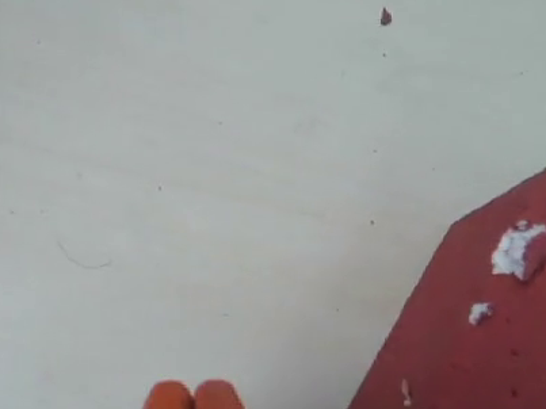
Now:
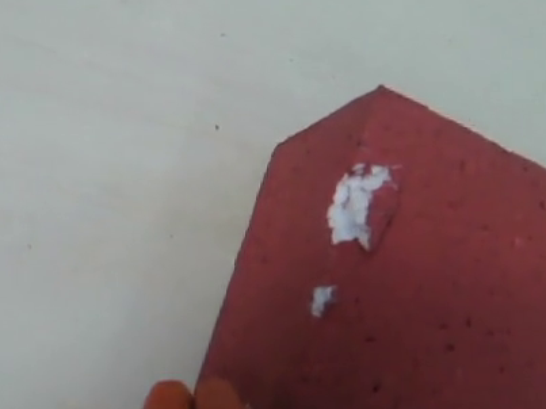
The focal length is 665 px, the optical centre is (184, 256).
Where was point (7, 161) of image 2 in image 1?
[209, 248]
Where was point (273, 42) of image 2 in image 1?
[419, 156]
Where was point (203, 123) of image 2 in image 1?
[362, 220]
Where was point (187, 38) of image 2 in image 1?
[348, 154]
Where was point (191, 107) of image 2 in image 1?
[352, 207]
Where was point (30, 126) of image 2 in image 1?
[226, 222]
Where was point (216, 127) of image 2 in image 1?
[372, 224]
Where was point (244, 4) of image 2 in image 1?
[394, 127]
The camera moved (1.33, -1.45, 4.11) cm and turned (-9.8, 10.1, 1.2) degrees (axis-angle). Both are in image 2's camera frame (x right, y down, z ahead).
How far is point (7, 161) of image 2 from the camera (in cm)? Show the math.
Match in image 1: (209, 248)
Lens distortion: small
Without the rotation = (209, 248) rotated by (9.8, -10.1, -1.2) degrees = (89, 133)
Shift in x = 89 - 7 = 82 px
Pixels from centre = 89 - 184 = -95 px
Depth = (focal length · move right - pixels from centre · move ahead) / shift = (665 · 1.33 - (-95) · 4.11) / 82 = (884.45 - (-390.45)) / 82 = 1274.9 / 82 = 15.5 cm
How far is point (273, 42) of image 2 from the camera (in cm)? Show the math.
Match in image 1: (419, 156)
Lens distortion: small
Without the rotation = (419, 156) rotated by (9.8, -10.1, -1.2) degrees = (297, 39)
Shift in x = 297 - 273 = 24 px
Pixels from centre = 297 - 184 = 113 px
Depth = (focal length · move right - pixels from centre · move ahead) / shift = (665 · 1.33 - 113 · 4.11) / 24 = (884.45 - 464.43) / 24 = 420.02 / 24 = 17.5 cm
